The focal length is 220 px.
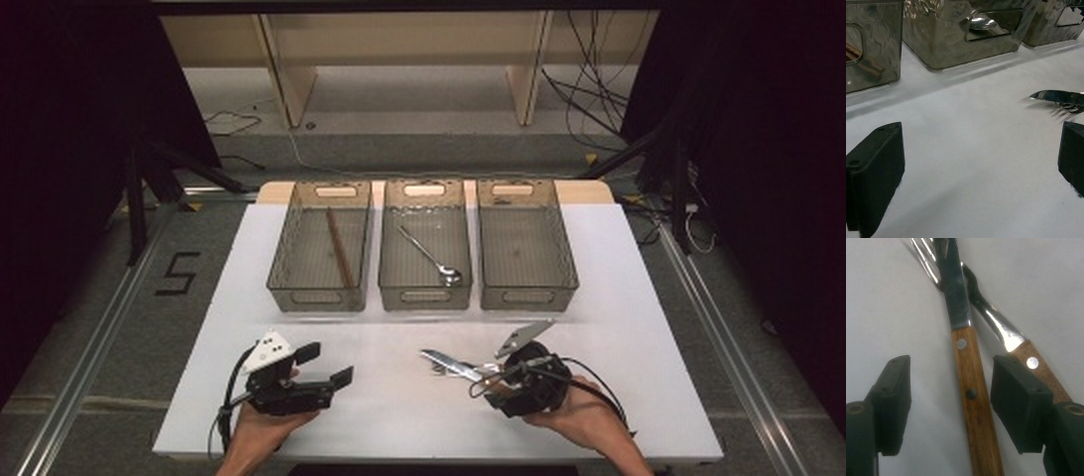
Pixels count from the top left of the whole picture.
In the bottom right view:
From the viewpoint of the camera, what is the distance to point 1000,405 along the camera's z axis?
0.094 m

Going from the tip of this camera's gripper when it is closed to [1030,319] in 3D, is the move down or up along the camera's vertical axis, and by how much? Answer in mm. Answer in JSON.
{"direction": "up", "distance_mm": 30}

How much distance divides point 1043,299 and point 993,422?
8.3cm

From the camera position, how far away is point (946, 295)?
0.432 feet

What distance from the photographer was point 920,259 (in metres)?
0.146

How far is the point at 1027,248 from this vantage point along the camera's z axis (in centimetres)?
15.1

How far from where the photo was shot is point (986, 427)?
11.4 centimetres

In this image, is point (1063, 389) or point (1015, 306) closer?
point (1063, 389)

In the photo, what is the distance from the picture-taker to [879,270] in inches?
5.61

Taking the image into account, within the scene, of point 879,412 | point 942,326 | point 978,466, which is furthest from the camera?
point 942,326

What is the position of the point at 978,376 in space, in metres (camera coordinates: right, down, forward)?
(0.007, 0.010, 0.119)

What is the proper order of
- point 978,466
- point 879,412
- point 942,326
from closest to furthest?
point 879,412 < point 978,466 < point 942,326

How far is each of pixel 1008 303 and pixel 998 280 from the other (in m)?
0.017

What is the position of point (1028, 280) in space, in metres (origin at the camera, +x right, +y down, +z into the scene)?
(0.040, -0.050, 0.147)

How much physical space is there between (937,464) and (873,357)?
0.075 meters

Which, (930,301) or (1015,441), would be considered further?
(930,301)

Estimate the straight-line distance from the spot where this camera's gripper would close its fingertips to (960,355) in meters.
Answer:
0.013

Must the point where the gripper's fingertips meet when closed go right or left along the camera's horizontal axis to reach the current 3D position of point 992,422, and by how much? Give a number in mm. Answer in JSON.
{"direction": "right", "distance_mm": 22}

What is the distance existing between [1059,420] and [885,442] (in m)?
0.055

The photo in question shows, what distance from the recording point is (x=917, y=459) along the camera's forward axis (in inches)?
4.77

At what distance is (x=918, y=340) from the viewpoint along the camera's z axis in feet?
0.441

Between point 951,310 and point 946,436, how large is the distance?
7.4cm

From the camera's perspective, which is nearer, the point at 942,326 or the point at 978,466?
the point at 978,466

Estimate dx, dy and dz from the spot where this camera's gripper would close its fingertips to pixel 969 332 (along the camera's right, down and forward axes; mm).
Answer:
(11, -20, 11)

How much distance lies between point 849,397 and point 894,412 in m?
0.075

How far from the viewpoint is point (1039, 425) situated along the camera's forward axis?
0.075 m

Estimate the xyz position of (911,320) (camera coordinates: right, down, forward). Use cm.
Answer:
(-3.5, -2.4, 13.7)
